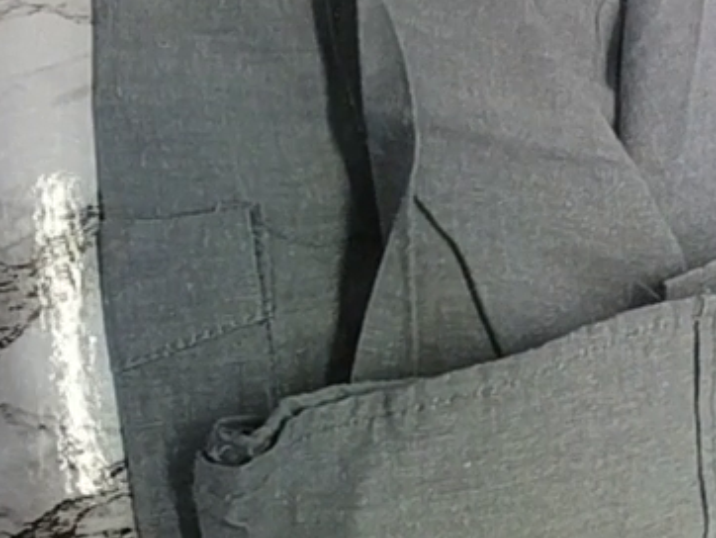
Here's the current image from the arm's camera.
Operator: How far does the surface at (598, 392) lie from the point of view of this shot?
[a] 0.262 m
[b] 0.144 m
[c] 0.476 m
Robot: b
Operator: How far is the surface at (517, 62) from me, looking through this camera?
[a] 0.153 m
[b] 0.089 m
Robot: a
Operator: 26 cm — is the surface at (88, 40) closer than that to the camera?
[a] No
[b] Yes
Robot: b
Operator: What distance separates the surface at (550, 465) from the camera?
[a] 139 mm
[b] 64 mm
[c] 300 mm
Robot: a
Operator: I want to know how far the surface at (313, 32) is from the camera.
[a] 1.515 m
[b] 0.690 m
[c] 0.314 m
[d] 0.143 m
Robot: d
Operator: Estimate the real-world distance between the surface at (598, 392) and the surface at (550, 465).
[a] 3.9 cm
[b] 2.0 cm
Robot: b
